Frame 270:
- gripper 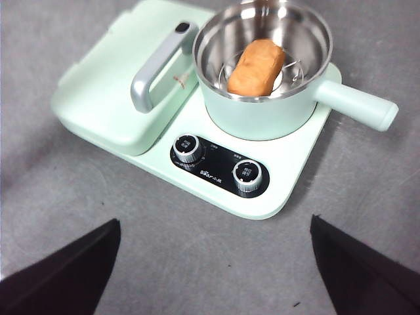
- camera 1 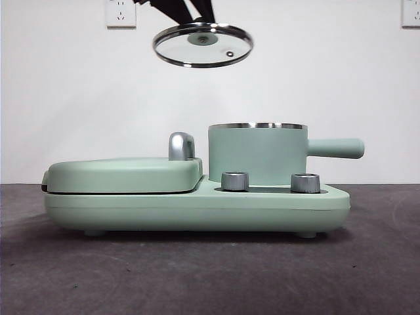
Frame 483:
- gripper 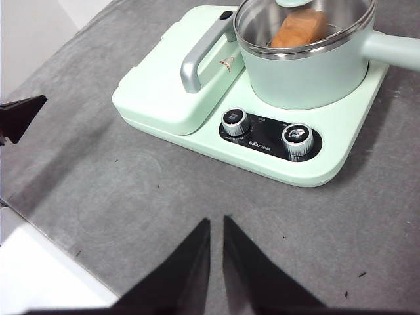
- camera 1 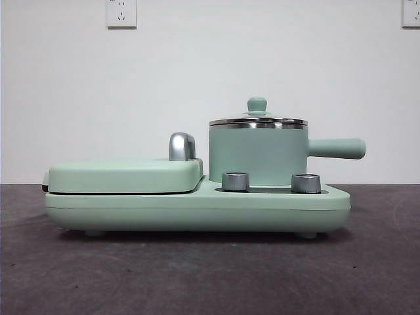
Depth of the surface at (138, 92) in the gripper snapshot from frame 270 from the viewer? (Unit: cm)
36.0
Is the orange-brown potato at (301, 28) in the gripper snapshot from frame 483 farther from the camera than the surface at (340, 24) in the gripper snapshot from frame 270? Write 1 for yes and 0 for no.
0
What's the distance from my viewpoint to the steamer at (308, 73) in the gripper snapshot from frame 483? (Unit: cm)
32.7
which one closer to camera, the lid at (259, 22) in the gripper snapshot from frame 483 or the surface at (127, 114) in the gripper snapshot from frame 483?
lid at (259, 22) in the gripper snapshot from frame 483
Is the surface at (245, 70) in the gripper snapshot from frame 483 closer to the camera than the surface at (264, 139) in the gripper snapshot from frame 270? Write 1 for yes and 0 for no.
0
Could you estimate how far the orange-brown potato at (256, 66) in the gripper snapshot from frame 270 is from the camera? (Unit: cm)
32.7
